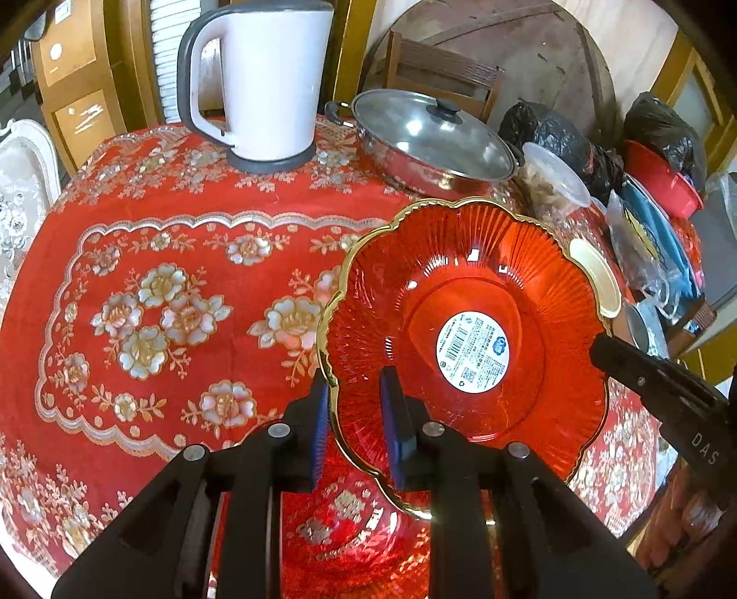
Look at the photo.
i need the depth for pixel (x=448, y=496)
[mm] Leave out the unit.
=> 51
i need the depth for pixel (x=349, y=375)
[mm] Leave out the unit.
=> 116
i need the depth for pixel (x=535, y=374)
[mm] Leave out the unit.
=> 135
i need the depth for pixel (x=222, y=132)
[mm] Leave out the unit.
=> 291
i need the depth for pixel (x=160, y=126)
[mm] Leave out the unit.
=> 397
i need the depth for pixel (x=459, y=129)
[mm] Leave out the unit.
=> 412
